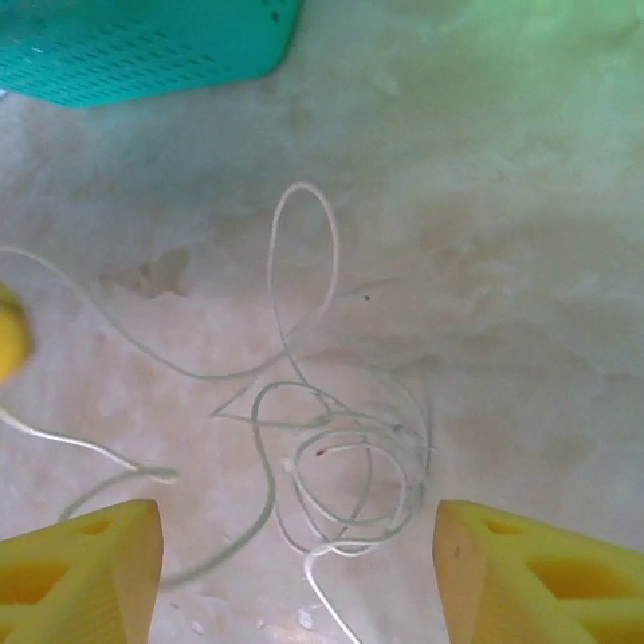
The TCP must translate sideways to align with the teal basket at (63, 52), by 0.110 metres to the left.
Counting only the direction the gripper points, the teal basket is ahead of the jaw tips by 0.214 metres.
To bring the jaws onto the teal basket vertically in the wrist view, the gripper should travel 0.082 metres up.
